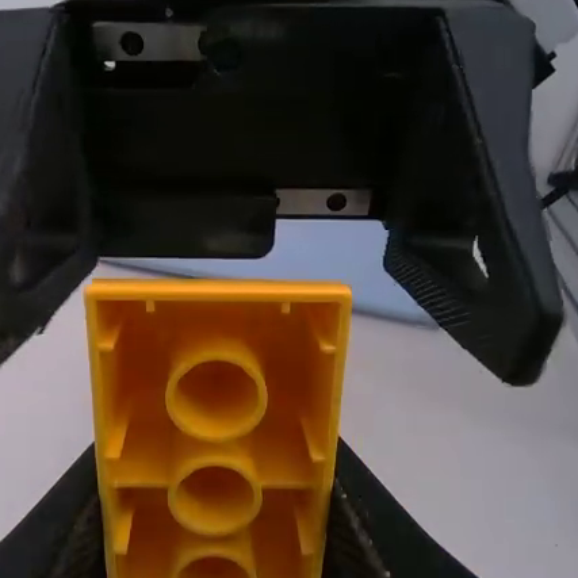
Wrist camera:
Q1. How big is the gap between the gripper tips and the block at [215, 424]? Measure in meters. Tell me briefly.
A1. About 0.030 m.

